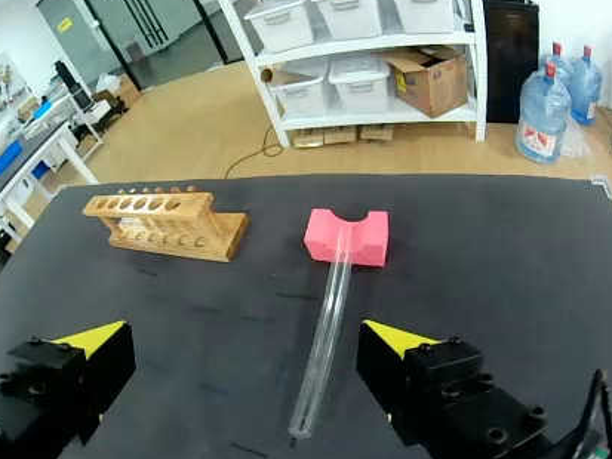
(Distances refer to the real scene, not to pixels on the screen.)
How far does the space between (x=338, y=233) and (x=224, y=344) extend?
0.542 ft

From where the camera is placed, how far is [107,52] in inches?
131.92

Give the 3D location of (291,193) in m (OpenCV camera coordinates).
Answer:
(-0.020, -0.049, 0.423)

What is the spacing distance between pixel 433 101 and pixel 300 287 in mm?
1355

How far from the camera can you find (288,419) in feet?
0.792

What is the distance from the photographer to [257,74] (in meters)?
1.469

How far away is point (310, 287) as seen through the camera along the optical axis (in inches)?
12.72

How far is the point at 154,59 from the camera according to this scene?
3365mm

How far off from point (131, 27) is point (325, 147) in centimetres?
339.5

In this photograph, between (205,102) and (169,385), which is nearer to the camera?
(169,385)

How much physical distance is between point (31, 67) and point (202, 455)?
5689 mm

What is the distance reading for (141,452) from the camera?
0.231 m

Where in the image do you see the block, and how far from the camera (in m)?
(348,237), 0.314 m

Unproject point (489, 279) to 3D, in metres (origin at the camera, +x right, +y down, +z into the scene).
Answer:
(0.187, 0.051, 0.275)

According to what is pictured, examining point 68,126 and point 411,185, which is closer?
point 411,185

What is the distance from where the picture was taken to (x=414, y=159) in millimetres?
1495

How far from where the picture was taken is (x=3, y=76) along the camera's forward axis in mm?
2583

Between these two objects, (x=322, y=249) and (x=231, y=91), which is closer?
(x=322, y=249)
